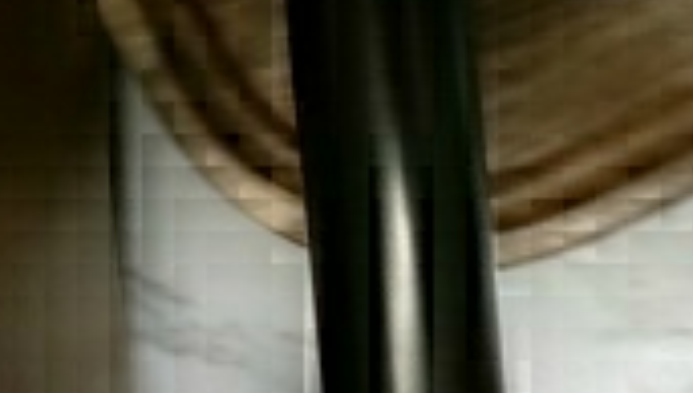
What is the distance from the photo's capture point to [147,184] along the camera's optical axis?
22.7 centimetres

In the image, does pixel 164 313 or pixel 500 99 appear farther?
pixel 164 313

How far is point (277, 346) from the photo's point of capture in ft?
0.743

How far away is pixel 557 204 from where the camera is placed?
0.209 metres

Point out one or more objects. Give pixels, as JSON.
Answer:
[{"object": "bar handle", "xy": [382, 184]}]

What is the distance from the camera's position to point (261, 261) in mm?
226

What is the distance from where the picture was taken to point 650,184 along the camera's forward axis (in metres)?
0.208

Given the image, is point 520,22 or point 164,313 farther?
point 164,313

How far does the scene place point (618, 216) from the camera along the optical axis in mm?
209

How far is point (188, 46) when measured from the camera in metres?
0.207

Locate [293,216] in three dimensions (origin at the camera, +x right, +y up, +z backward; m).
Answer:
(-0.009, -0.003, -0.207)

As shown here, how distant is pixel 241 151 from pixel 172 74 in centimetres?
1.7

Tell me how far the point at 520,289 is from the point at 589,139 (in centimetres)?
3.1

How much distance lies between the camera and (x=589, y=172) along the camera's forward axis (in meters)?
0.208

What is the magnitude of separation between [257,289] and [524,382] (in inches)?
1.98

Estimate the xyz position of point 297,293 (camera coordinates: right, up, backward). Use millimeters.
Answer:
(-9, -17, -225)

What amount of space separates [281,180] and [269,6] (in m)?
0.029
